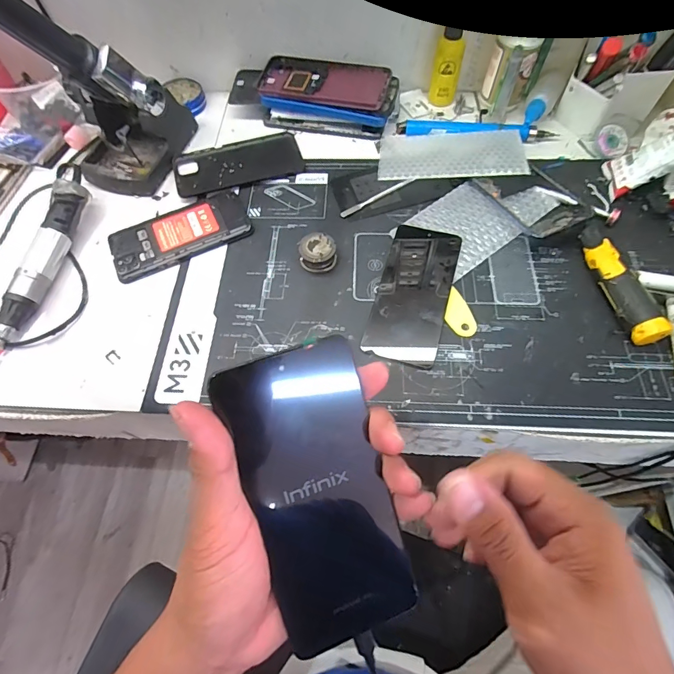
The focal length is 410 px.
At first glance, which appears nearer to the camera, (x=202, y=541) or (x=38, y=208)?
(x=202, y=541)

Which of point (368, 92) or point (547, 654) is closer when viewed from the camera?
point (547, 654)

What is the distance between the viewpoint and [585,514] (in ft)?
0.622

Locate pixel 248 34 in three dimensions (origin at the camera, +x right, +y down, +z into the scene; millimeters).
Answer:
(-117, -399, 537)

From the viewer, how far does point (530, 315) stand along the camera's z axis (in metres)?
0.412

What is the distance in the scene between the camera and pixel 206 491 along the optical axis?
6.96 inches

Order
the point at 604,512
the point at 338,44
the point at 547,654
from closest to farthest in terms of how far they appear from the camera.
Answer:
the point at 547,654 < the point at 604,512 < the point at 338,44

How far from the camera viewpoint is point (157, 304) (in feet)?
1.420

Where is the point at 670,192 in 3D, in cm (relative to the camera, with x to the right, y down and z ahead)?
(37.6, -16.3, 45.9)

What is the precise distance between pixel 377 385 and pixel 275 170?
0.397 meters

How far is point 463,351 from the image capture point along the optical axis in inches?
15.58

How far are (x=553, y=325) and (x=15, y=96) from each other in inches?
29.31

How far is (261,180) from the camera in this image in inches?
20.15

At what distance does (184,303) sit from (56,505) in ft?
3.374

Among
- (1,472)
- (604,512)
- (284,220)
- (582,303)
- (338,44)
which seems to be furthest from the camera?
(1,472)

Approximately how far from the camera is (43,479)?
3.739 ft

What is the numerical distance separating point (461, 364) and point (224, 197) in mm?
338

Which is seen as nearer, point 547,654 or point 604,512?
point 547,654

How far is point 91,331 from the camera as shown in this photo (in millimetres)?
416

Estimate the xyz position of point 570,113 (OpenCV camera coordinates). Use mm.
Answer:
(303, -290, 528)

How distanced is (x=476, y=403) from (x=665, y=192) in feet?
1.126

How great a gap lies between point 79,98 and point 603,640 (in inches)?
26.12

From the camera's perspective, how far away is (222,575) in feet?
0.582
